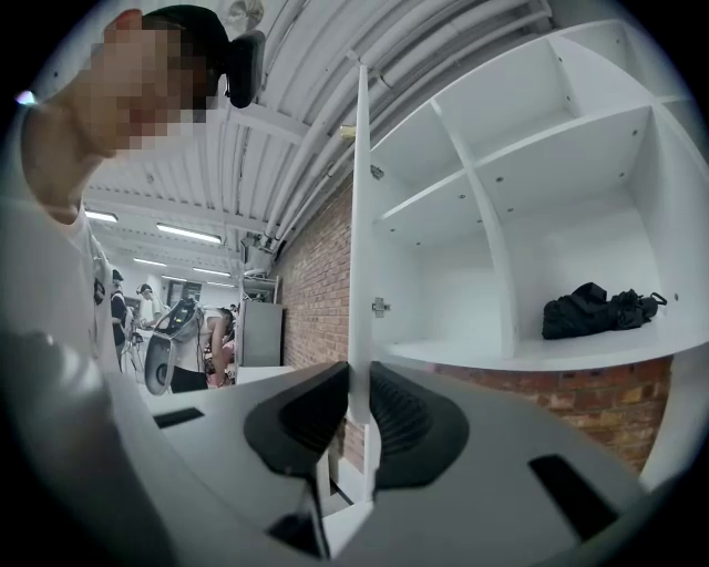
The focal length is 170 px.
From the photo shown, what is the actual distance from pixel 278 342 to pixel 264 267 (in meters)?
2.489

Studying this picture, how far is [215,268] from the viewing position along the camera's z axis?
3599 mm

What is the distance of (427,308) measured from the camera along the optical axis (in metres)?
0.526

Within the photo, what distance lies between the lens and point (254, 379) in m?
1.251

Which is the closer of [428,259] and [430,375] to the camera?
[430,375]

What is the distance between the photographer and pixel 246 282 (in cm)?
242.9

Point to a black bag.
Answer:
[598,308]

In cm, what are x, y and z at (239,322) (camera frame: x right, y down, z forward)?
(-148.1, 53.2, 181.6)

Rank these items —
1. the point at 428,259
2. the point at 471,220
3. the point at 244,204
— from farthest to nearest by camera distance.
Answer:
the point at 244,204
the point at 428,259
the point at 471,220

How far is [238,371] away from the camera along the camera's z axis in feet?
4.412

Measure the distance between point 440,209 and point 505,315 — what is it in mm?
276

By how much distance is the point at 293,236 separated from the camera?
2563mm

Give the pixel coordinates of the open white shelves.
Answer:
(521, 187)

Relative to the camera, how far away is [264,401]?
56mm

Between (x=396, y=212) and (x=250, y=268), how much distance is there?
4.729 meters

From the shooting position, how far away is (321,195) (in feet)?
5.350

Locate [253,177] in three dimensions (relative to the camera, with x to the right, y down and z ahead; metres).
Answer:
(-1.295, -1.269, 1.681)

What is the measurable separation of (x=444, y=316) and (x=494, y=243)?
33.4 centimetres

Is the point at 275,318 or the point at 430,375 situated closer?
the point at 430,375
